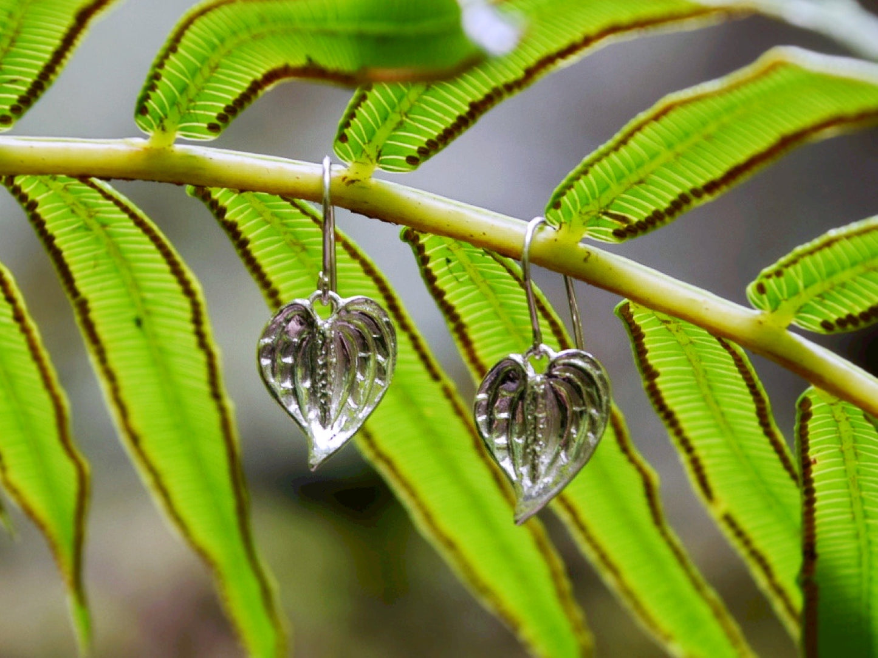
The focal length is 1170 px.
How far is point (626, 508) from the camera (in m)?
0.125
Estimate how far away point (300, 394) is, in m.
0.104
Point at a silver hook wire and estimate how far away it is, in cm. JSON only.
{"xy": [327, 236], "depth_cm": 10.5}
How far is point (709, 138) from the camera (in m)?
0.105
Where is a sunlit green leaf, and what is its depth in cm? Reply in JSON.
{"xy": [603, 479], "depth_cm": 12.4}
